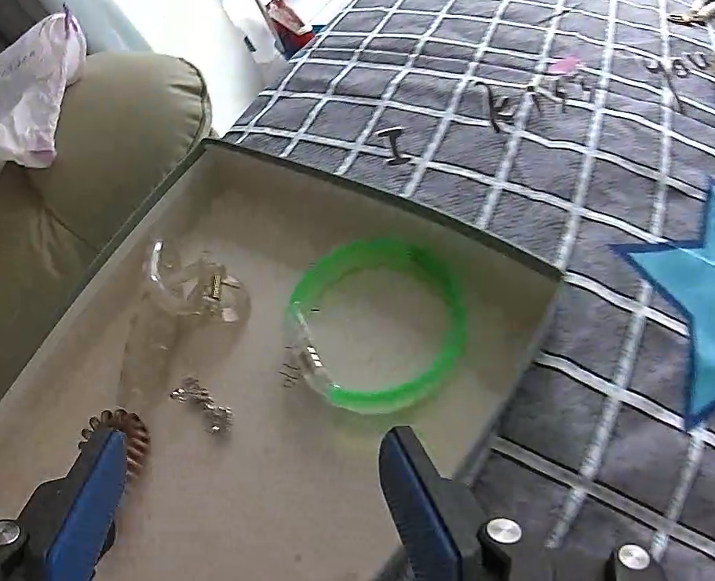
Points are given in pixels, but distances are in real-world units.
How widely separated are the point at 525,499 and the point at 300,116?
0.26 m

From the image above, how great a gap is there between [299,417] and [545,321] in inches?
4.16

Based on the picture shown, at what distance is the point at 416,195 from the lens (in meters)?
0.24

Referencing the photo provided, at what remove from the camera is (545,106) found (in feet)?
0.83

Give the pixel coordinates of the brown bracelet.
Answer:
(129, 434)

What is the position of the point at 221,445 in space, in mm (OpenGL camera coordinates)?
(-58, -68, -197)

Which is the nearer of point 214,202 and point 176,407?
point 176,407

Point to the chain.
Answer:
[202, 398]

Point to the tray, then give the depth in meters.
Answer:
(264, 564), 0.167 meters

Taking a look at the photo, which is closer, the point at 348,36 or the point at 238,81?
the point at 348,36

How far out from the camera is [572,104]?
25.2cm

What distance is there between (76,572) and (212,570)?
0.12 metres

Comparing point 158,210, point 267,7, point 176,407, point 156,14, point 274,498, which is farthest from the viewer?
point 267,7

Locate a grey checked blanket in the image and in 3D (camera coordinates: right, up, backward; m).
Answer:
[538,92], at (0.114, 0.117, -0.260)

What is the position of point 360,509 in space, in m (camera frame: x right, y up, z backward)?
(0.004, -0.083, -0.172)

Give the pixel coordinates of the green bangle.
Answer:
[378,323]

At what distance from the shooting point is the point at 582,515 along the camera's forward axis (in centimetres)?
15.3

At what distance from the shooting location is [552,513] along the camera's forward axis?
0.16 meters

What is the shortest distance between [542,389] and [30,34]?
816 mm

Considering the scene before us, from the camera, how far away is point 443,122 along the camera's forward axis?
0.27 meters

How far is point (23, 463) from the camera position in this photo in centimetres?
21.2

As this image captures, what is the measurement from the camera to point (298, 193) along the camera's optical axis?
0.23m
